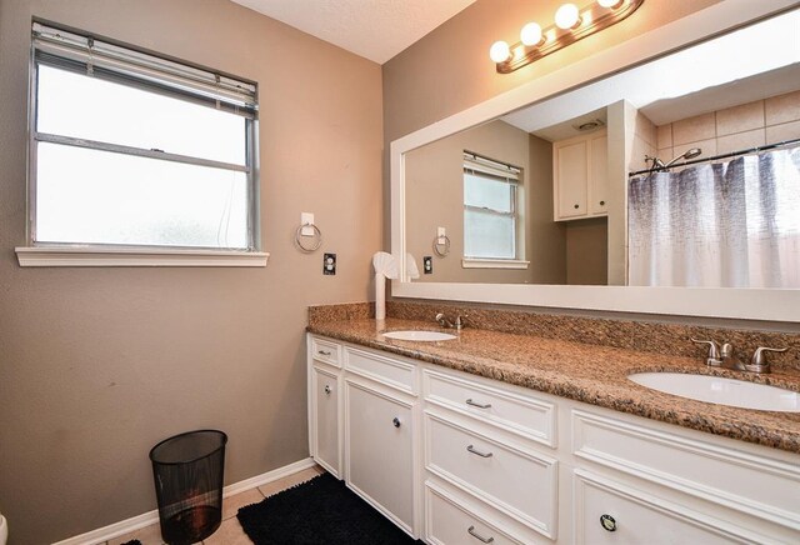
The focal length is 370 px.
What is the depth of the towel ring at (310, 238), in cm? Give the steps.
Endpoints: (308, 223), (308, 254)
Actual size ~ 17.2 cm
Size in the image = 254 - 223 = 31 px
Distance from the camera = focal length * actual size / size in the image = 370 * 17.2 / 31 = 205.3 cm
